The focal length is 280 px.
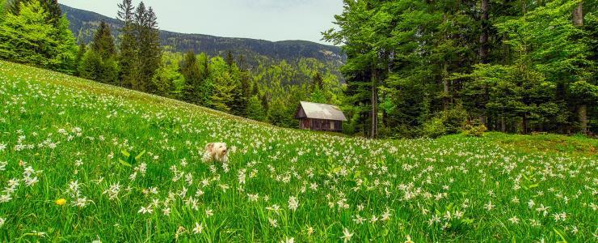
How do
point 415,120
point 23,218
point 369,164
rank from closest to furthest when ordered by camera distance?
1. point 23,218
2. point 369,164
3. point 415,120

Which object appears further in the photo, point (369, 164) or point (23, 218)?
point (369, 164)

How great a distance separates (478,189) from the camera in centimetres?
487

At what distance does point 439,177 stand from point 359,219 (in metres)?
3.88

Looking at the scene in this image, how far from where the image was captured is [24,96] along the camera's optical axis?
34.1 feet

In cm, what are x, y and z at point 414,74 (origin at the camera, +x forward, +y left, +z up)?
(4003, -1661, 682)

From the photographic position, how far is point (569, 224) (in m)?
3.19

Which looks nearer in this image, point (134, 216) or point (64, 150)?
point (134, 216)

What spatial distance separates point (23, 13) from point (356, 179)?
280 ft

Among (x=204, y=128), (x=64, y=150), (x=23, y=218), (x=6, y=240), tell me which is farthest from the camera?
(x=204, y=128)

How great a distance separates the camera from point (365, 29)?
3656 cm

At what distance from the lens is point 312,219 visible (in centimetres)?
283

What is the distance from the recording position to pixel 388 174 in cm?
540

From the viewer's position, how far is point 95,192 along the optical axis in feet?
9.67

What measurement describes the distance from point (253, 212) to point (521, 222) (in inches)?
117

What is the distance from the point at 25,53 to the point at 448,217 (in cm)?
8734

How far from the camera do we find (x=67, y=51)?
234ft

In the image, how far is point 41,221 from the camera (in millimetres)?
2285

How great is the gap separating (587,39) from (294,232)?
1368 inches

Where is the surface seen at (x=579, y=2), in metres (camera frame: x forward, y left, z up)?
(25.27, -25.57, 10.78)

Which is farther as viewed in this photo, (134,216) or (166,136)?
(166,136)

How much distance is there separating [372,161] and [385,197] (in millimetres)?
3545

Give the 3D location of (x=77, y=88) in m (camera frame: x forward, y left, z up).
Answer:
(22.53, 18.01, 2.66)
